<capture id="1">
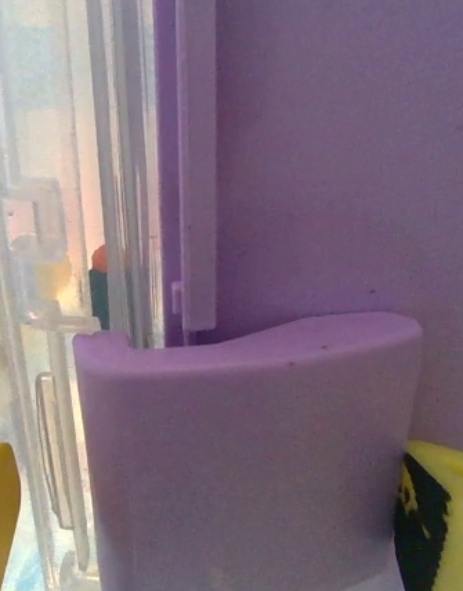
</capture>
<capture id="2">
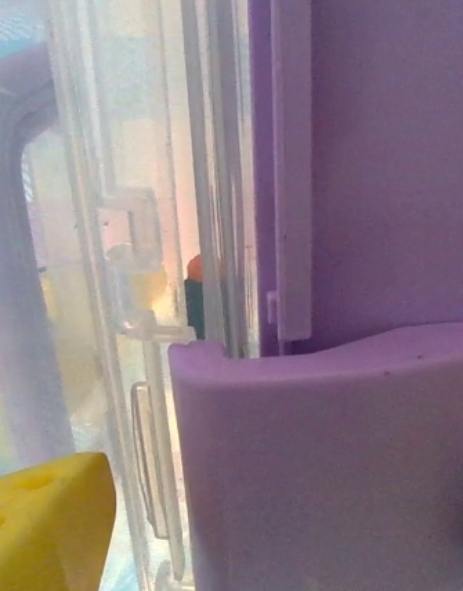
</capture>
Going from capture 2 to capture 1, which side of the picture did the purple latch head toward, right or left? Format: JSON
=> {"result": "left"}
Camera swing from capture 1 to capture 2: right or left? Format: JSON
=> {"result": "left"}
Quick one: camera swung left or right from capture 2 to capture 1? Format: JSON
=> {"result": "right"}
